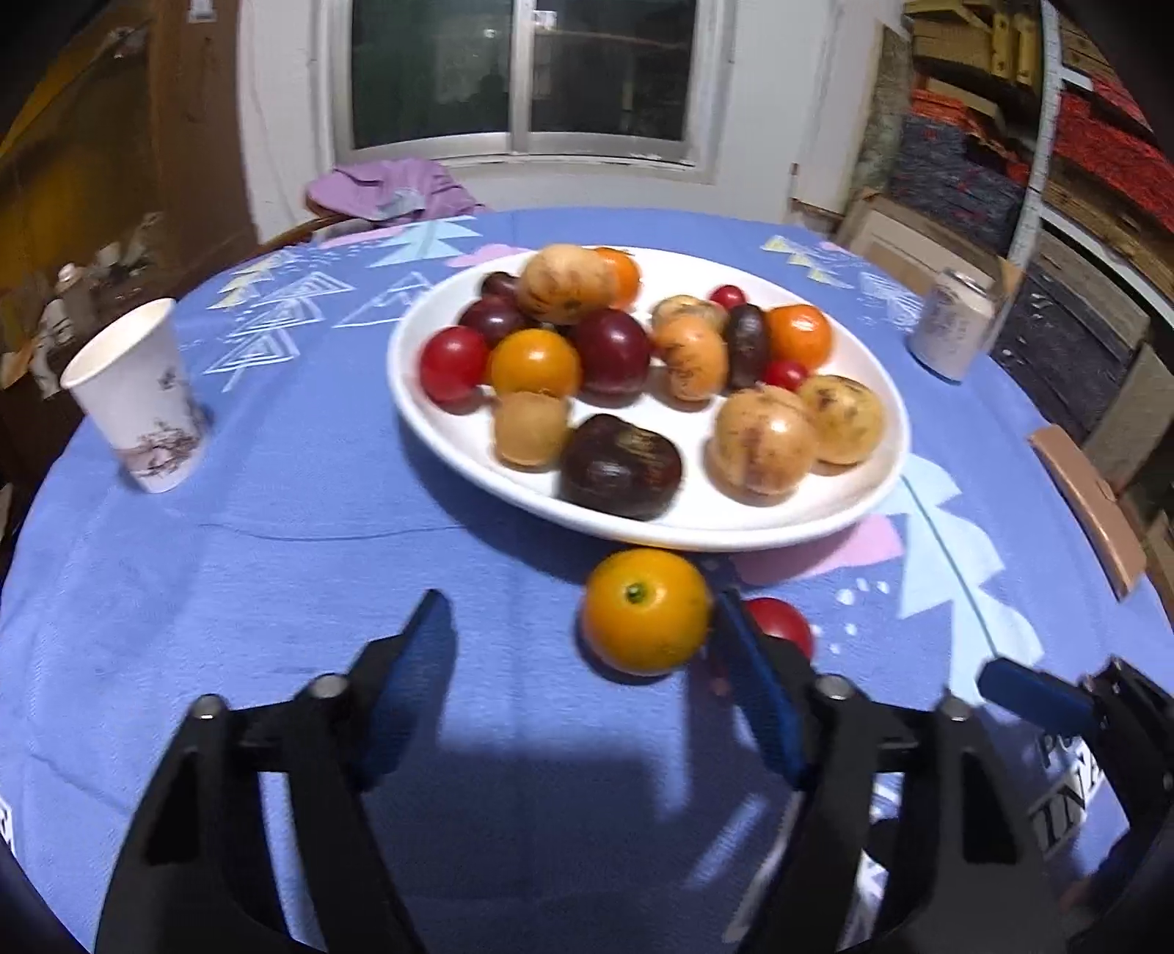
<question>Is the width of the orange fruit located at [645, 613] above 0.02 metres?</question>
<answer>yes</answer>
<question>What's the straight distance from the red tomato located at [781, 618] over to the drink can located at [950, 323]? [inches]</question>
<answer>13 inches</answer>
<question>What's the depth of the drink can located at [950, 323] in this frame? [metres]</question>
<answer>0.26 metres</answer>
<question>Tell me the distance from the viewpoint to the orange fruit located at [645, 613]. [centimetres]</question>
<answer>11 centimetres</answer>
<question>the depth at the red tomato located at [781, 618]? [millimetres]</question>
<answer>117 millimetres</answer>
